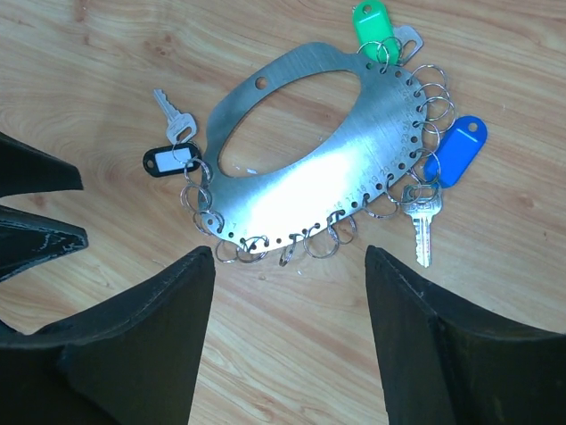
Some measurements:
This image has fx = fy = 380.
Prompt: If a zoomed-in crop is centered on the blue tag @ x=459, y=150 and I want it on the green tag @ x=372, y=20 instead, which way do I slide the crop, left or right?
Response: left

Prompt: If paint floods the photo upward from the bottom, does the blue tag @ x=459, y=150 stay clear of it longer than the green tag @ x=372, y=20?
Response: no

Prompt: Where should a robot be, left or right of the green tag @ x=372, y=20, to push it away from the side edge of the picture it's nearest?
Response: right

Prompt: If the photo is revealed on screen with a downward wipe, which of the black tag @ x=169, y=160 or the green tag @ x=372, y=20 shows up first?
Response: the green tag

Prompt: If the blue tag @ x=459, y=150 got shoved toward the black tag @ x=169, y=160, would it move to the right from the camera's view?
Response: no

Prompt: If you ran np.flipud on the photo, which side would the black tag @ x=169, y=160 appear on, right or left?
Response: left

